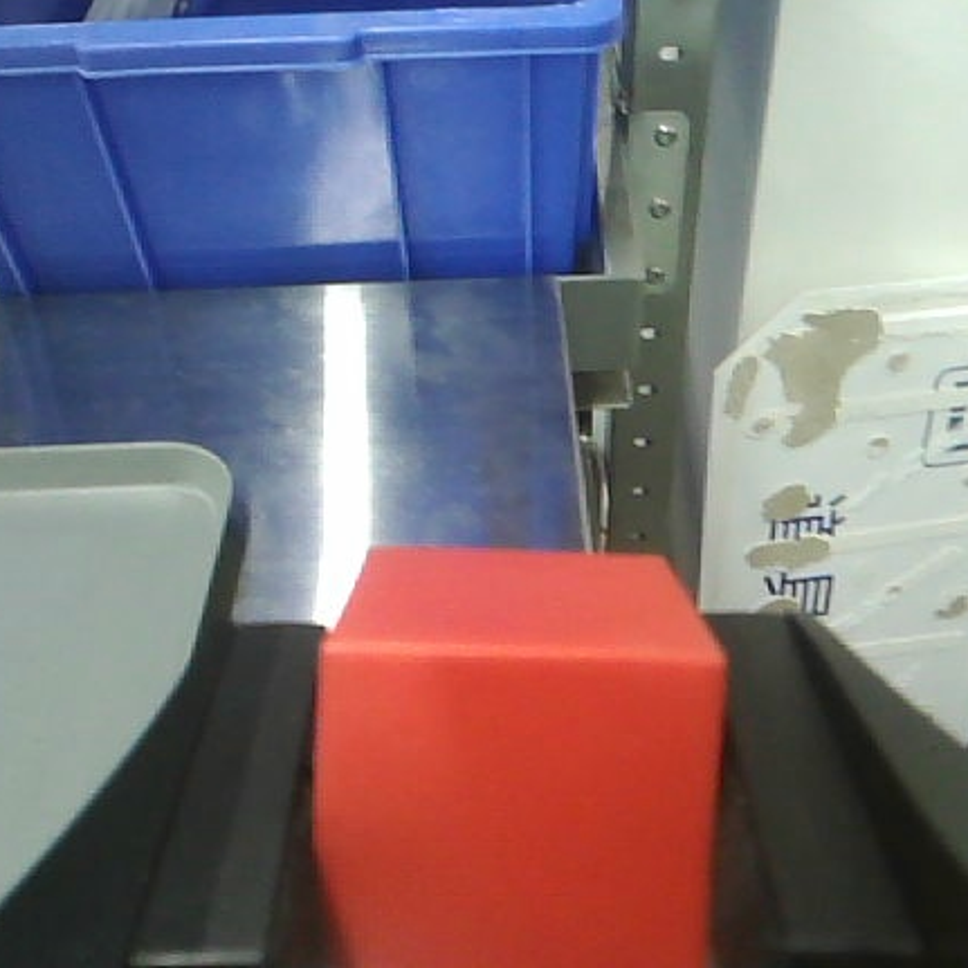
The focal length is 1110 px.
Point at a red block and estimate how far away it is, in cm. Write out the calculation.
Position in the image: (513, 766)
Edge pixels: (313, 756), (724, 756)
Apparent size = 724 - 313 = 411 px
Physical size: about 3.3 cm
Depth = focal length * physical size / apparent size = 1110 * 3.3 / 411 = 8.9 cm
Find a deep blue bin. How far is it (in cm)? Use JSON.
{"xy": [261, 93], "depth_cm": 50.9}
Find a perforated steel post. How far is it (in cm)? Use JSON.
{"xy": [656, 227], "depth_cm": 73.0}
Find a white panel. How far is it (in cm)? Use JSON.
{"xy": [912, 472], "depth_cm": 95.8}
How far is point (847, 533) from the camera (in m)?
0.987
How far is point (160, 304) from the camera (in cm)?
56.8
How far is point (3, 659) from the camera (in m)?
0.390
